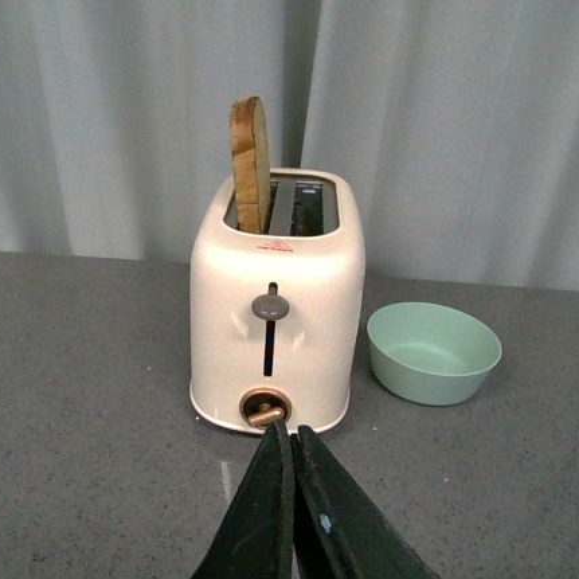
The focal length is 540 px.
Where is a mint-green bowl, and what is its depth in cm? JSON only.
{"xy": [433, 352], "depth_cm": 54.7}
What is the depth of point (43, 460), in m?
0.414
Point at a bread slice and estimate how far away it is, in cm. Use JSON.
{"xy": [251, 161], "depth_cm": 38.7}
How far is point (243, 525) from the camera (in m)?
0.071
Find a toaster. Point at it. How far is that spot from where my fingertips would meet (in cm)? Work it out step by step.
Where the fingertips would meet: at (284, 443), depth: about 10.2 cm
Toaster: at (274, 294), depth: about 34.7 cm
Ahead = object depth - fingertip depth = 34.7 - 10.2 = 24.5 cm
Right of the fingertips: about 1.5 cm
Down from the fingertips: about -4.4 cm
Distance = sqrt(ahead^2 + right^2 + down^2) = sqrt(24.5^2 + 1.5^2 + (-4.4)^2) = 24.9 cm
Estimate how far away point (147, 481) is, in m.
0.397
